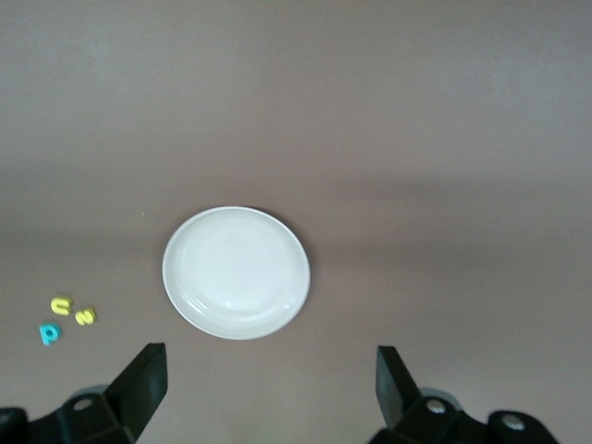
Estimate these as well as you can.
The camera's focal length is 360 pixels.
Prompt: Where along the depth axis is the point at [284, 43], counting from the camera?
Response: 0.426 metres.

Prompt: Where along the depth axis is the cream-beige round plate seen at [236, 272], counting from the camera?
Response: 0.510 metres.

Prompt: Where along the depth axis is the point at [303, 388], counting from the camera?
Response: 0.578 metres.

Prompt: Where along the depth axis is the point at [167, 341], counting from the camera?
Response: 0.547 metres.

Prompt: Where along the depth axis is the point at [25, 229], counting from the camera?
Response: 0.489 metres.

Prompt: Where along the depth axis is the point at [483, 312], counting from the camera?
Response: 0.541 metres.

